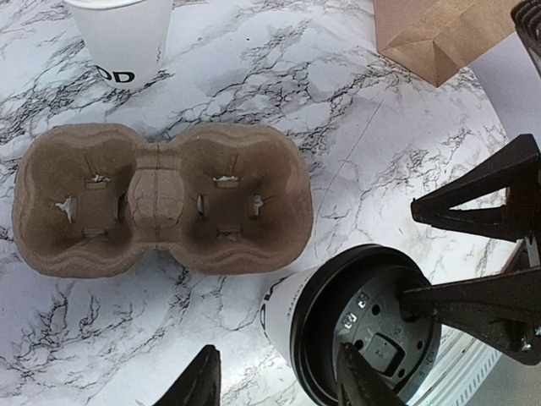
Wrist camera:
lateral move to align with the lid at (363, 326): 3.6 cm to the right
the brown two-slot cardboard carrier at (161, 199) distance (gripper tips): 12.0 cm
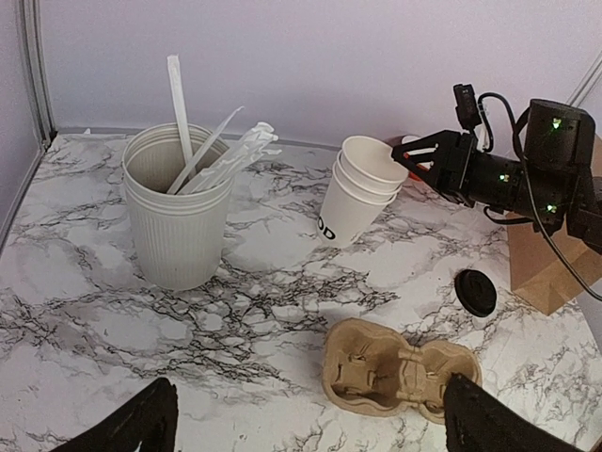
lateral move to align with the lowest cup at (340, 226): 4.3 cm to the right
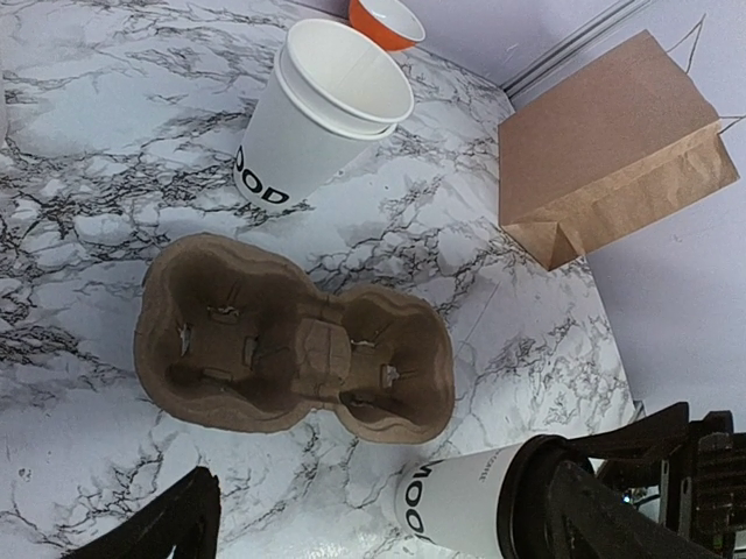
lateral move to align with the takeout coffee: 4.4 cm to the right
